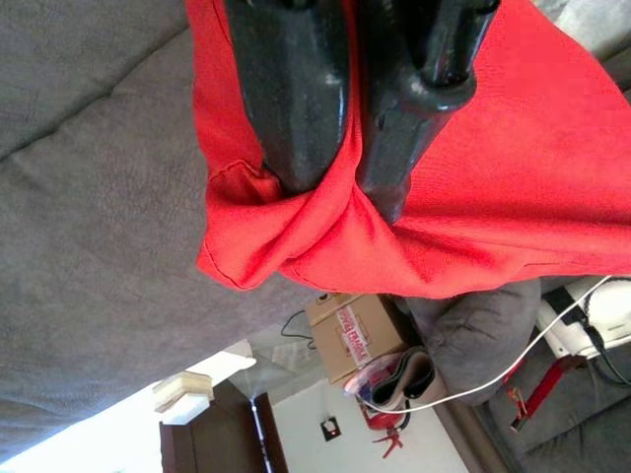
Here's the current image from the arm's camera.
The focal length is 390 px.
> What's the camera depth reading for point [306, 228]? Use centimeters. Reply in plain English.
The camera's distance to point [306, 228] comes out to 7.4 cm.
> In this picture, how far from the camera is point [134, 132]? Use centimeters. Reply in plain English.
The distance from the camera to point [134, 132] is 28.2 cm.
> Compute the depth of point [110, 17] in camera coordinates. Use centimeters. Reply in plain English.
The range from the camera to point [110, 17] is 27.8 cm.
> How much distance separates the camera from point [114, 228]? Use centimeters. Reply in plain English.
The photo places point [114, 228] at a depth of 29.4 cm.
